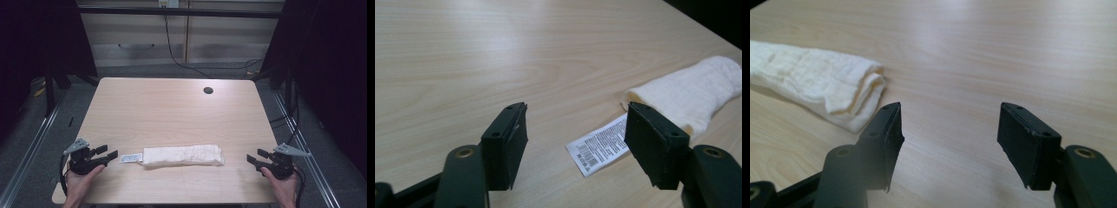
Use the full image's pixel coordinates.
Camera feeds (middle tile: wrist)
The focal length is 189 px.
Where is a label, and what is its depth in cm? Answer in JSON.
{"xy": [600, 146], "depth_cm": 16.8}
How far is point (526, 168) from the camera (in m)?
0.136
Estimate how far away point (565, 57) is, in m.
0.238
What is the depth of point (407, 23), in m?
0.197
